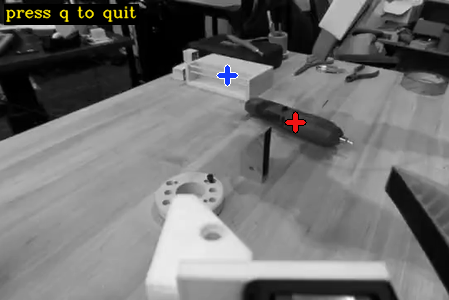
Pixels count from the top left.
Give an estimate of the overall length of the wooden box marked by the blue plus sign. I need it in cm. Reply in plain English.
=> In real life, the wooden box marked by the blue plus sign is about 21.2 cm long.
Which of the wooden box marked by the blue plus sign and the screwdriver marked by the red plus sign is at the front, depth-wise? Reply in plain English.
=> In the comparison between the wooden box marked by the blue plus sign and the screwdriver marked by the red plus sign, the closer to the camera is the screwdriver.
